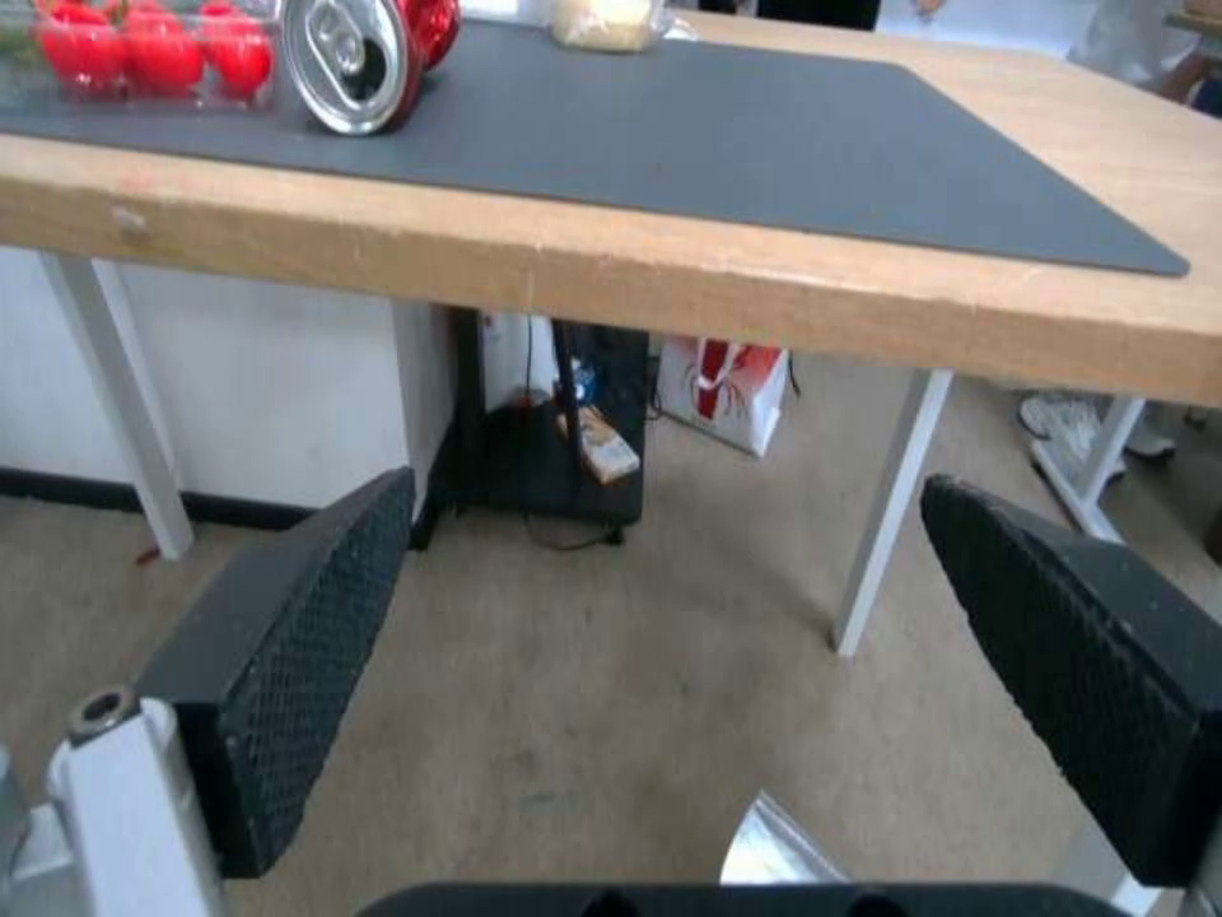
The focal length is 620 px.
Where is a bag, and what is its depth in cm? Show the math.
Position in the image: (719, 386)
Opposite edges: (658, 383), (779, 403)
Apparent span = √((779 - 658)² + (403 - 383)²) = 123 px
Real span ≈ 29.0 cm
Distance = focal length × real span / apparent span = 620 × 29.0 / 123 = 146.2 cm
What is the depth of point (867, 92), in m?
0.46
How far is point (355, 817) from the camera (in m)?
0.82
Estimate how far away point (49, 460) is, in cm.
112.0
